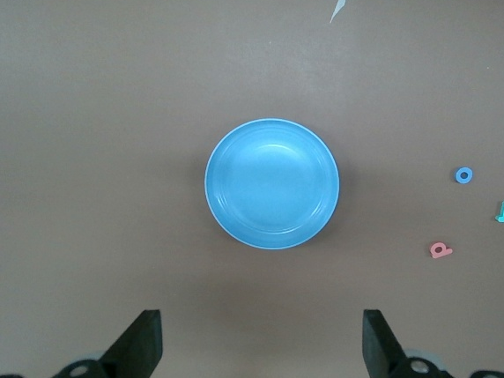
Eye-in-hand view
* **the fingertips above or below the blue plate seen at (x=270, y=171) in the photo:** below
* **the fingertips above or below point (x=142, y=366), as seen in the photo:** above
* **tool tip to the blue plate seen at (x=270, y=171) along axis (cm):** 35.9
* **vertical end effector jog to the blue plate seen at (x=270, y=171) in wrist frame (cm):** up 5.6
